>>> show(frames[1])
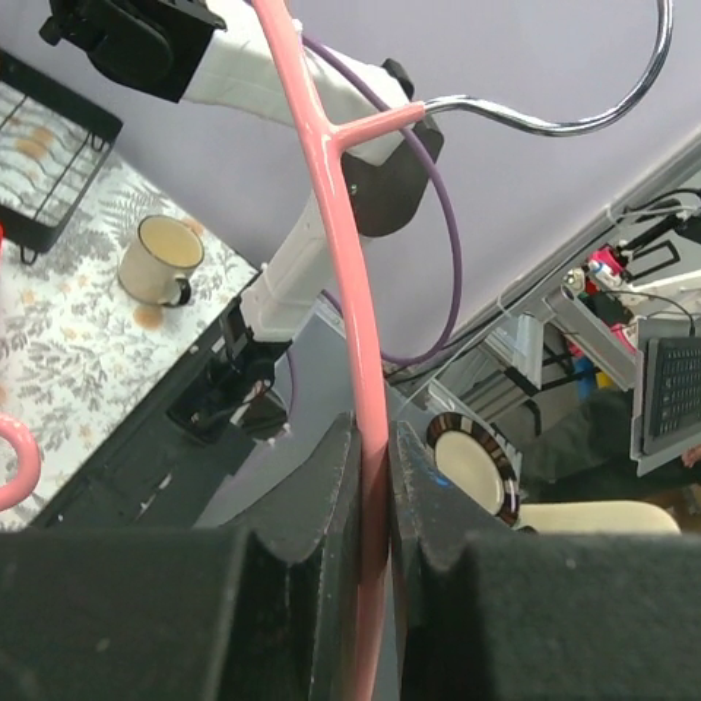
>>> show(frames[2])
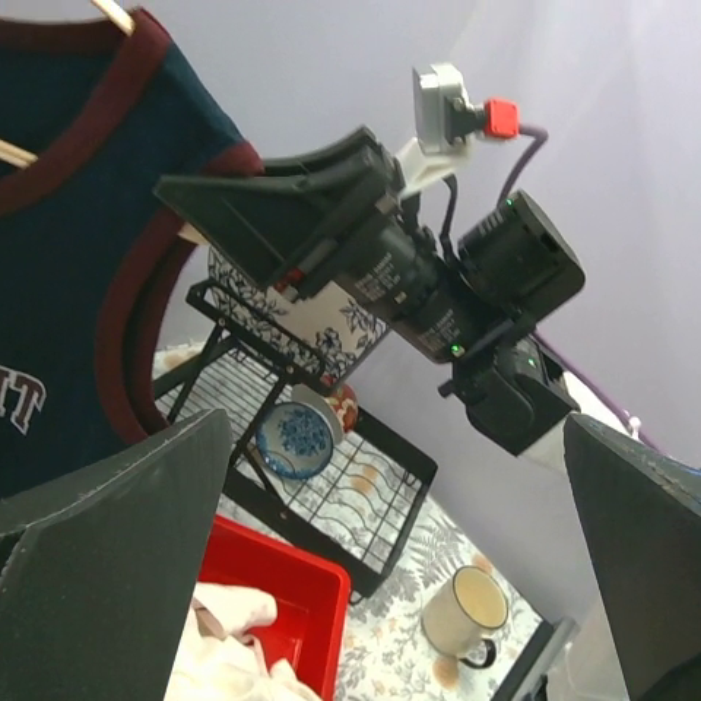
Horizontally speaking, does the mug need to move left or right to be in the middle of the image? left
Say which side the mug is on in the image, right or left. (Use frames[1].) left
